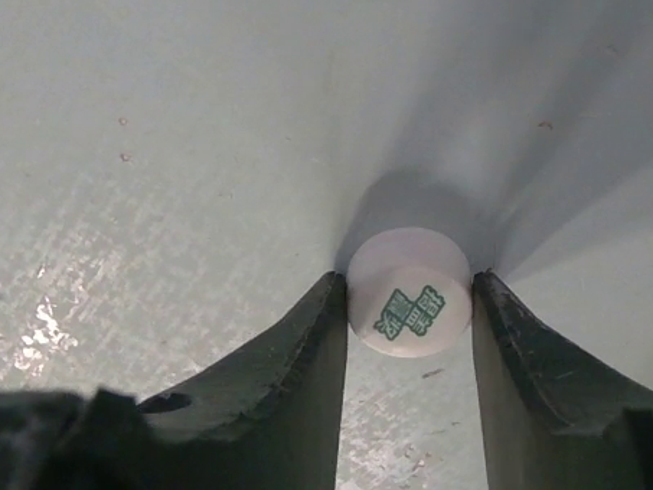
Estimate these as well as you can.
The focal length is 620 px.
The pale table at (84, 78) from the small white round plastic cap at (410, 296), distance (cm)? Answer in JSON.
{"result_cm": 8.1}

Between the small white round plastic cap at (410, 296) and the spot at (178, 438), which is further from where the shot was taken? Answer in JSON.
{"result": "small white round plastic cap at (410, 296)"}

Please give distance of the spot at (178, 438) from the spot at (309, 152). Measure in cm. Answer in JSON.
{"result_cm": 9.1}

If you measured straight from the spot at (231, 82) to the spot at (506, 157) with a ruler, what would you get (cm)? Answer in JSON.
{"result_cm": 5.9}

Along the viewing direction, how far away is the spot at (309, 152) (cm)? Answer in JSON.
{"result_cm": 13.3}

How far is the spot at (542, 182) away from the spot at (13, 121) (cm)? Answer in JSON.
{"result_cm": 11.2}

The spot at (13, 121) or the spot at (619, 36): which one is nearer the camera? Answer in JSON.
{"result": "spot at (619, 36)"}

